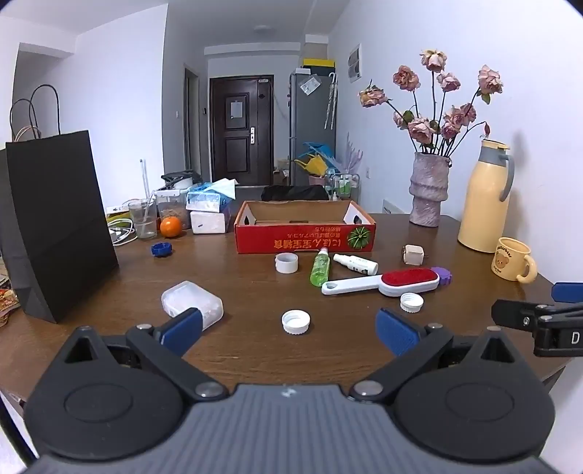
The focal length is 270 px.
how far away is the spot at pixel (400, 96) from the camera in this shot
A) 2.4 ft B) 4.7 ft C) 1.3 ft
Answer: B)
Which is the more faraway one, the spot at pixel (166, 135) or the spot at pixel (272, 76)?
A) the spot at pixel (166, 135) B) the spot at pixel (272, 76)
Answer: B)
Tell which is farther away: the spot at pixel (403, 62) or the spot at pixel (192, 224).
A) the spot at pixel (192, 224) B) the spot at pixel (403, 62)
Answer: B)
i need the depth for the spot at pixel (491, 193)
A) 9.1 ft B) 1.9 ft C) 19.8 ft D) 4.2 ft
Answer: B)
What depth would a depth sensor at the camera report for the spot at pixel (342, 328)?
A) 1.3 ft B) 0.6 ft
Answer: A)
